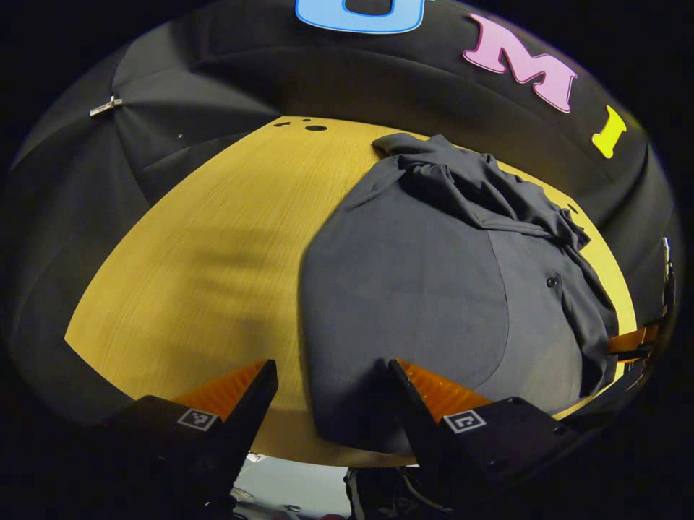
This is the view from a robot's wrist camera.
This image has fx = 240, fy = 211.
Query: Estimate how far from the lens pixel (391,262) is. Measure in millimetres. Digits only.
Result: 214
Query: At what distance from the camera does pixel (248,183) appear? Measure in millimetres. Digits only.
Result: 285
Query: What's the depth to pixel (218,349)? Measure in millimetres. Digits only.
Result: 139
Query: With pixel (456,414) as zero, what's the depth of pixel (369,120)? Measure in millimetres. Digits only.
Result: 478
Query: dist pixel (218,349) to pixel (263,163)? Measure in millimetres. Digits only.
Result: 322
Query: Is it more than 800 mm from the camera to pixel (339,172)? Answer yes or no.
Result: no
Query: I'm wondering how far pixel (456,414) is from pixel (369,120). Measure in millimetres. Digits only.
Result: 704
